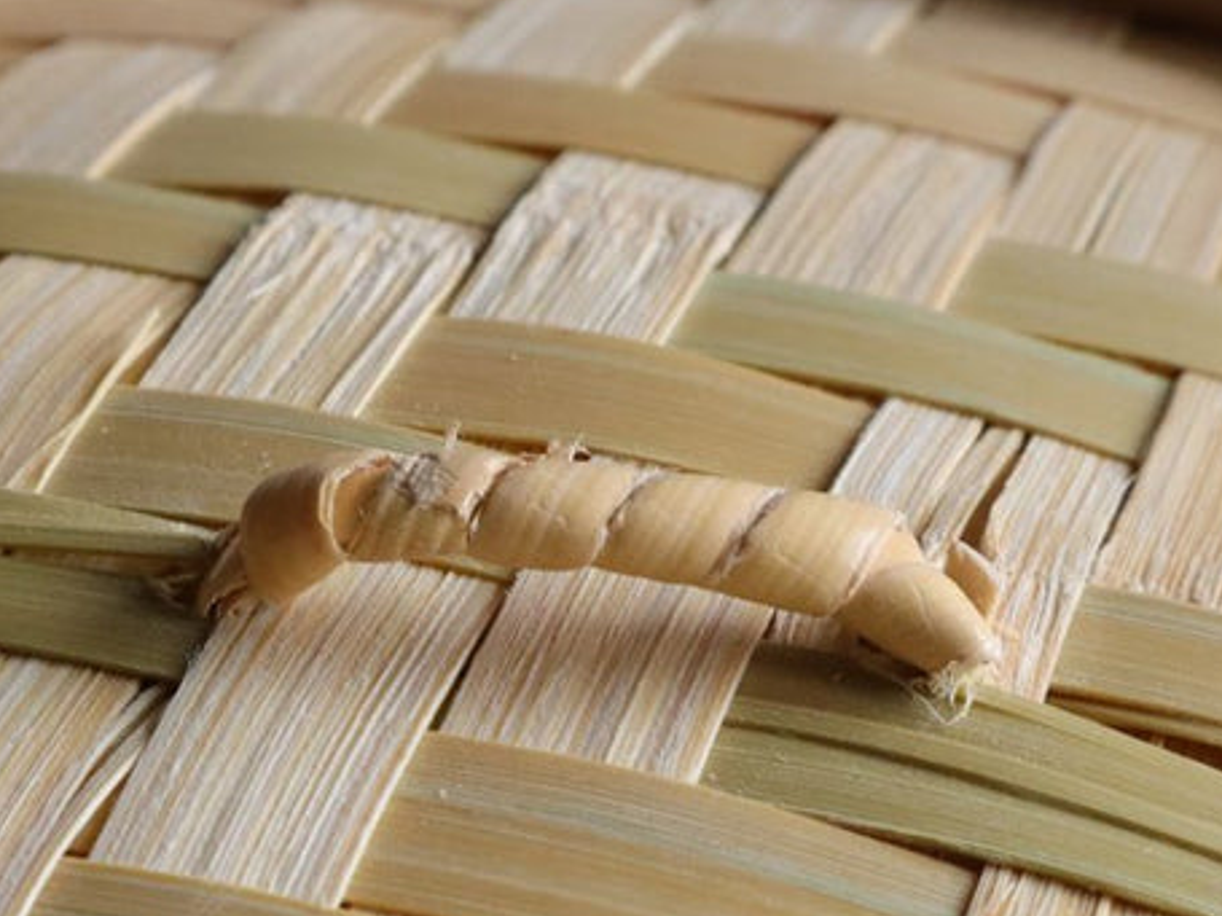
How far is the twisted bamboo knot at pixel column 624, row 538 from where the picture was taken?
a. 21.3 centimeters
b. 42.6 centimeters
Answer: a
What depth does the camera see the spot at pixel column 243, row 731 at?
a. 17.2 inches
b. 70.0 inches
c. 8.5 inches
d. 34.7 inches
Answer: c
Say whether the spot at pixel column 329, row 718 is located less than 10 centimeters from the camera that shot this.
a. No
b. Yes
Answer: a
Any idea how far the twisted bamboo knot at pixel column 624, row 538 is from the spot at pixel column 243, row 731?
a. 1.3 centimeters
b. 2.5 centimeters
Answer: b
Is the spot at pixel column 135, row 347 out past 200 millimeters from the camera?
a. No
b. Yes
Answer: b
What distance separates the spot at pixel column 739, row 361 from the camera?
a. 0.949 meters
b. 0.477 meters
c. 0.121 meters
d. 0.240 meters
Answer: d
